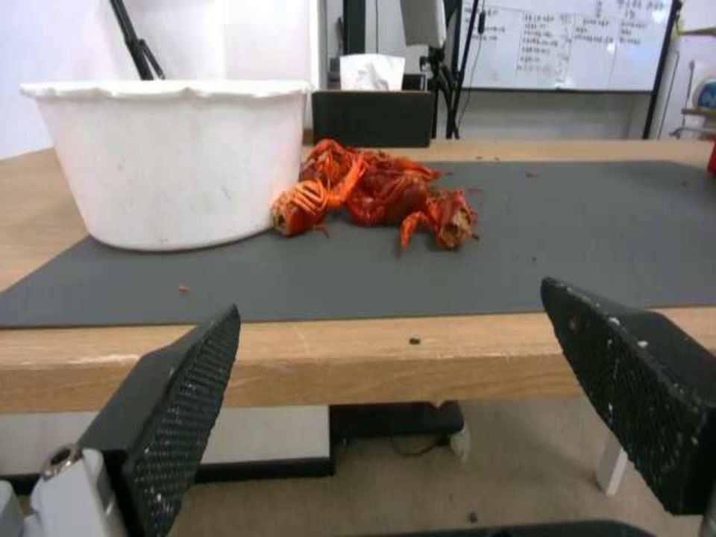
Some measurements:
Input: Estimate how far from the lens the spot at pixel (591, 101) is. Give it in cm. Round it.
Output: I'd say 274 centimeters.
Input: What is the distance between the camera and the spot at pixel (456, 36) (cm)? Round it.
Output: Roughly 230 centimeters.
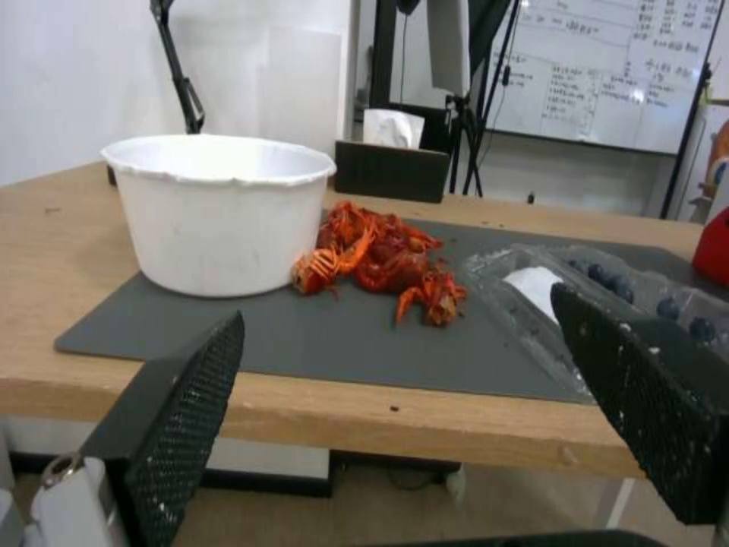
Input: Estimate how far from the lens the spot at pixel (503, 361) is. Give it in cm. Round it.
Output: I'd say 31 centimeters.
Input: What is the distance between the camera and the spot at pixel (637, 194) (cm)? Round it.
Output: Roughly 289 centimeters.
